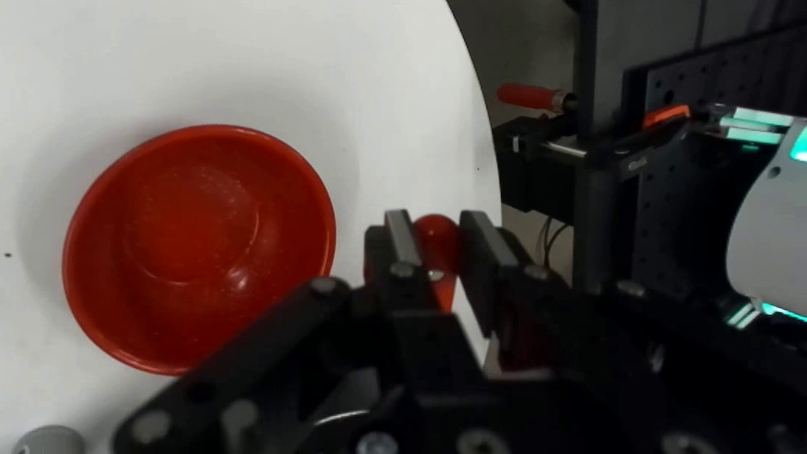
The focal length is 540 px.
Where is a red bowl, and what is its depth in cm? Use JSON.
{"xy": [202, 231], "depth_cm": 37.2}
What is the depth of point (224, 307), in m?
0.379
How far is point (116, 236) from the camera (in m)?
0.338
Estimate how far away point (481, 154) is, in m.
0.454
